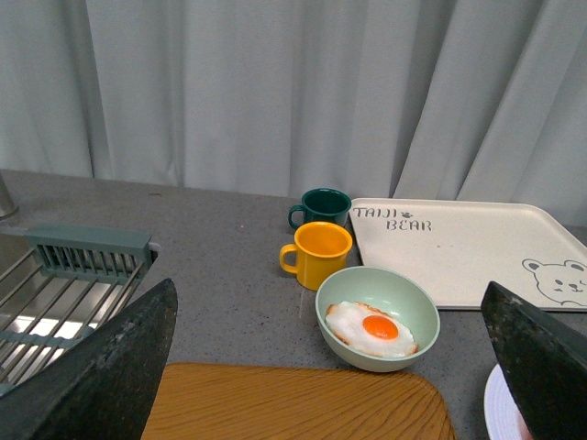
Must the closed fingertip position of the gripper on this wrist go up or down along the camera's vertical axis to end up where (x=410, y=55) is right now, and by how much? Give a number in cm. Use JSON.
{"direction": "up", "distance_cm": 26.9}

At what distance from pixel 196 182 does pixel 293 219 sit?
225mm

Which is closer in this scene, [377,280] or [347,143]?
[377,280]

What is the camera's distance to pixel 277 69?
57.0 centimetres

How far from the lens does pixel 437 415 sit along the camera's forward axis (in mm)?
340

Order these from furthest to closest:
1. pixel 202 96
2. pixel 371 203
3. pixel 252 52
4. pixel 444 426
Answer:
pixel 371 203
pixel 202 96
pixel 252 52
pixel 444 426

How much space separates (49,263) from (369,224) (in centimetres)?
53.4

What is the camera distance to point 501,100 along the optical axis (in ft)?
1.888

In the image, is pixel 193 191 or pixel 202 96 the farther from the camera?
pixel 193 191

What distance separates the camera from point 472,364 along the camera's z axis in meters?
0.405

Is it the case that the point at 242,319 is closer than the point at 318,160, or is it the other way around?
the point at 242,319

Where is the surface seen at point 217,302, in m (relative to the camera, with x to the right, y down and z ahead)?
(-0.095, 0.098, 0.464)

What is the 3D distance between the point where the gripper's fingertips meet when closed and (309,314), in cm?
36.6

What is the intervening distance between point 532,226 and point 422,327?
1.288 ft

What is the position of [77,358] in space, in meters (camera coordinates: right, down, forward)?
(-0.040, 0.025, 0.068)

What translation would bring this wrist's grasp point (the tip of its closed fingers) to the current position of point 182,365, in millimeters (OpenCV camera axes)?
(-123, 124, 270)

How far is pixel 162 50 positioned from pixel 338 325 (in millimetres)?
506

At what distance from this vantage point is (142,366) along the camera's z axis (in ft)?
0.263

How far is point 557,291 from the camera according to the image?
516mm

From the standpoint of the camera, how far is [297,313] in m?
0.457

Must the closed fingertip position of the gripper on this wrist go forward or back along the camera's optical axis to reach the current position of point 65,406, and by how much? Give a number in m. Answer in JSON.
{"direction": "back", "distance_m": 0.043}

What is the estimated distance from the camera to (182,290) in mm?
481

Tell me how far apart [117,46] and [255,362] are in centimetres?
51.8

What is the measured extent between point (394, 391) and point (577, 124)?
0.532 m

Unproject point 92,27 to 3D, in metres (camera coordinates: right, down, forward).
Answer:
(-0.304, -0.299, 0.549)

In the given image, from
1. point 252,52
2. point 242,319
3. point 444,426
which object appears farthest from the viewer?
point 252,52

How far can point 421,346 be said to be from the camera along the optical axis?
0.383 meters
